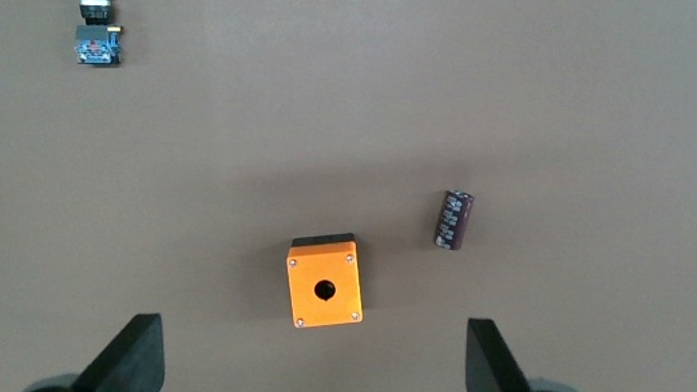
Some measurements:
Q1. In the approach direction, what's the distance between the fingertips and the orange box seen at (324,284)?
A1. 372 mm

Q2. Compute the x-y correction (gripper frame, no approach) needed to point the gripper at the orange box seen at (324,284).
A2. left: 17 mm; down: 134 mm

